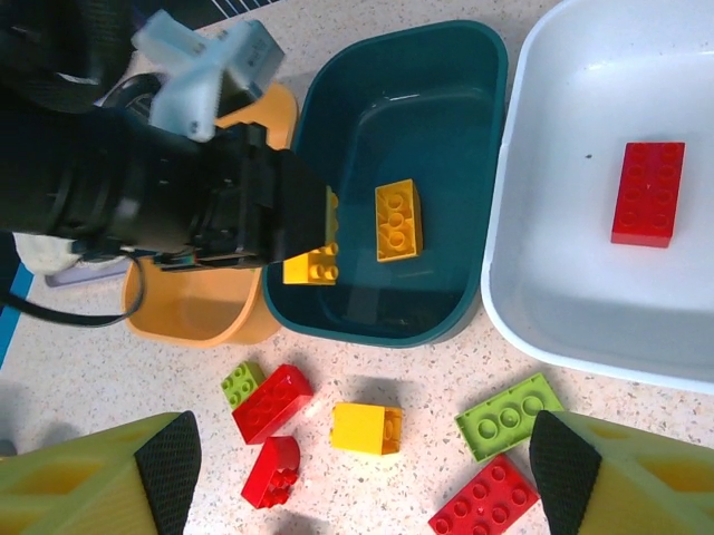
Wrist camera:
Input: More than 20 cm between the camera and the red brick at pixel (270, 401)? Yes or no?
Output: yes
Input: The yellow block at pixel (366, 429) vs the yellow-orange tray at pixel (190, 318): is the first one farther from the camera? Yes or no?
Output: no
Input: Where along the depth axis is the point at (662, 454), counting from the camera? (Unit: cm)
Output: I'd estimate 6.9 cm.
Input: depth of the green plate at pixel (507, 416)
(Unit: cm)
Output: Depth: 27.8 cm.
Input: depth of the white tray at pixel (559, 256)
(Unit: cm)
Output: About 29.9 cm from the camera.
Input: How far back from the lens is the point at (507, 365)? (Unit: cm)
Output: 29.5 cm or so.
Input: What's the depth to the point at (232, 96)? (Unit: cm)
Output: Depth: 22.1 cm.
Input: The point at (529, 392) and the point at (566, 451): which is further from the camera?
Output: I think the point at (529, 392).
